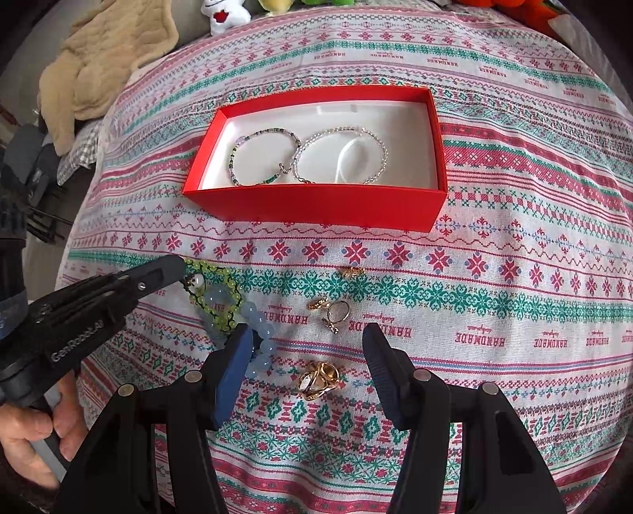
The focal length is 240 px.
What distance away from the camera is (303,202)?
0.488ft

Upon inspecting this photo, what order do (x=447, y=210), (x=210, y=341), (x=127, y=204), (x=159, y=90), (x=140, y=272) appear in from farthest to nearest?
1. (x=159, y=90)
2. (x=127, y=204)
3. (x=210, y=341)
4. (x=447, y=210)
5. (x=140, y=272)

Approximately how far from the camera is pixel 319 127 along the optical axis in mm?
162

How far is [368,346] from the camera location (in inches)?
4.19

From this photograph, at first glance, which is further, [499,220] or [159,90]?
[159,90]

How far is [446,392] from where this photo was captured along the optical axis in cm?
6.3

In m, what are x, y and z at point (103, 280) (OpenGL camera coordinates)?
(-0.148, -0.010, -0.128)

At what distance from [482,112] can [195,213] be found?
0.302m

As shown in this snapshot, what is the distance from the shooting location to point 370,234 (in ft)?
0.535

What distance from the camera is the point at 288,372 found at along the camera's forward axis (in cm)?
15.7

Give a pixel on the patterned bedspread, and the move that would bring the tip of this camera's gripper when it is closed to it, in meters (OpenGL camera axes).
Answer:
(514, 245), offset (0.145, 0.052, 0.001)

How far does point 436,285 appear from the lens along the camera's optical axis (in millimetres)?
144

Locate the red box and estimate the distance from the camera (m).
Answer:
[316, 206], 0.151 m

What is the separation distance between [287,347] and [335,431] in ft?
0.225

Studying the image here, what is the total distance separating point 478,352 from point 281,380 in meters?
0.136

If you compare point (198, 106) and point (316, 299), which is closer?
point (316, 299)

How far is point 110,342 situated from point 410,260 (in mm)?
314

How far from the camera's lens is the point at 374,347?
0.099 m

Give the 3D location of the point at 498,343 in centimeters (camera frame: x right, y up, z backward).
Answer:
(12.6, -5.1, -12.0)
